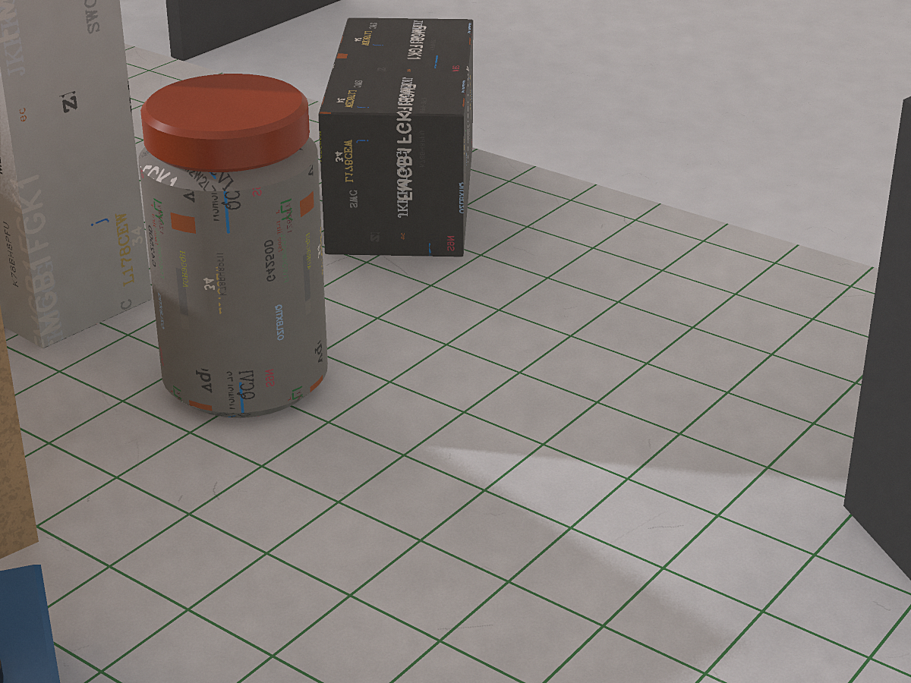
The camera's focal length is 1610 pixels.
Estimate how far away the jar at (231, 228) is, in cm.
58.5
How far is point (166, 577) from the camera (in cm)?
51.7
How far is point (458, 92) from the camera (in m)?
0.699
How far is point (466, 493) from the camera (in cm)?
55.7
